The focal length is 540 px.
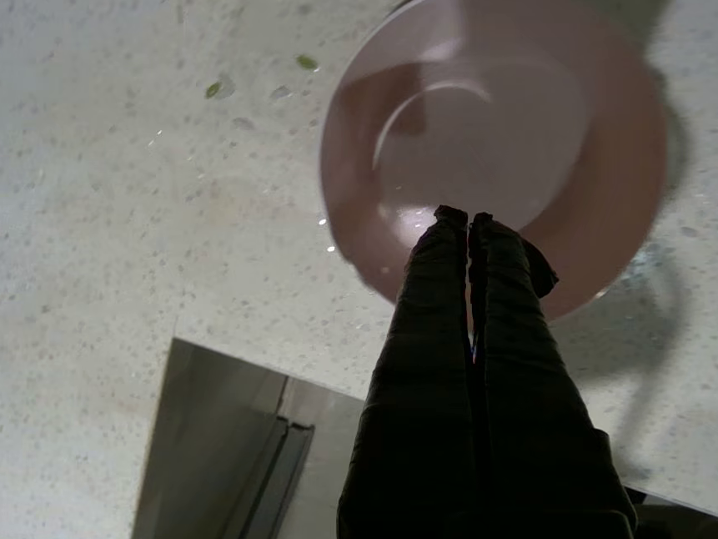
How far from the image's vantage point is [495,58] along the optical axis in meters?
0.220

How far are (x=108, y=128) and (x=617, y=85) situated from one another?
218 mm

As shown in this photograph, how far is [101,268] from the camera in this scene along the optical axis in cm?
27.6

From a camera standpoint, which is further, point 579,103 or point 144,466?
point 144,466

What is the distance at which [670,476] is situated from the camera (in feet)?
0.950

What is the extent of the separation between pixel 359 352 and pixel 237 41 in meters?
0.154

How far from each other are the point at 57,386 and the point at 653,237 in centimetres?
31.4

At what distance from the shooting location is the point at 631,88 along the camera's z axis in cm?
20.5

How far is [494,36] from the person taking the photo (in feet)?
0.697

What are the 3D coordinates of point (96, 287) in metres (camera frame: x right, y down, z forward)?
(-0.129, 0.009, 0.280)

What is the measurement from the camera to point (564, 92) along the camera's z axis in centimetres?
22.5

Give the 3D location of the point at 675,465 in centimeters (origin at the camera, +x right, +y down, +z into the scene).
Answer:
(17.8, 11.0, 28.6)

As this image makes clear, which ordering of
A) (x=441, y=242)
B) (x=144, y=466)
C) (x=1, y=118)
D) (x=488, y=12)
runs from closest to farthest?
(x=441, y=242) < (x=488, y=12) < (x=1, y=118) < (x=144, y=466)

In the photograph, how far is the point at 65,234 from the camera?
0.271 meters

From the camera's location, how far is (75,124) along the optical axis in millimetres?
252

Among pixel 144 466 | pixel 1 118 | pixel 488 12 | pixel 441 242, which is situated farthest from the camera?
pixel 144 466

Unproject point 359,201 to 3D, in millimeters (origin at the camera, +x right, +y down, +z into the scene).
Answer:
(0, -30, 242)

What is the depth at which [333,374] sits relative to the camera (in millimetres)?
286

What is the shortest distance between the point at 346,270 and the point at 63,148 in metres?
0.138

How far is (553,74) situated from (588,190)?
0.051 metres

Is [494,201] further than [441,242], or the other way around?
[494,201]

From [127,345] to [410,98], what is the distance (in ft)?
0.622

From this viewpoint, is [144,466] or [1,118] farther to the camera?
[144,466]
